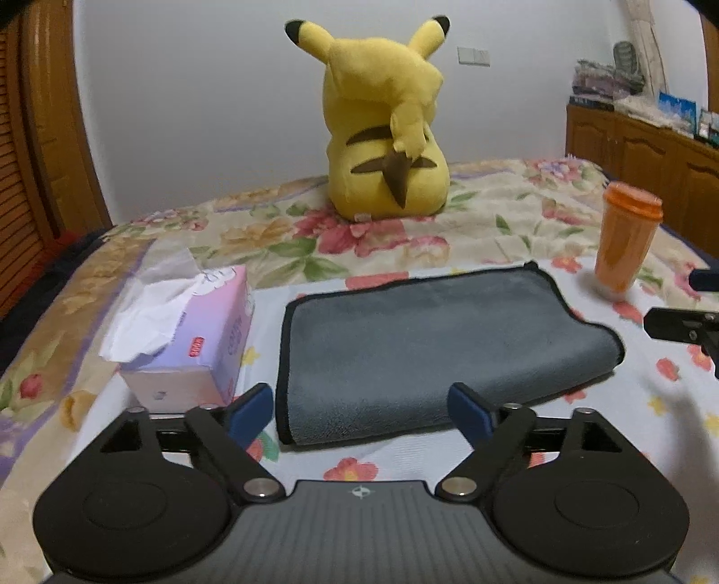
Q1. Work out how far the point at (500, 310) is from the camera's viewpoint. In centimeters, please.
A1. 31.9 cm.

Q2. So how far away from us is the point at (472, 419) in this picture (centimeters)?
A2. 11.5 cm.

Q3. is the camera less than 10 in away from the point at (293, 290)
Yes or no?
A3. No.

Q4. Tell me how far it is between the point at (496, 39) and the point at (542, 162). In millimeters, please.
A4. 945 mm.

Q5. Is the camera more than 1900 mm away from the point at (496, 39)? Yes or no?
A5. No.

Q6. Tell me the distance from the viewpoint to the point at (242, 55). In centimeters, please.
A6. 109.6 cm.

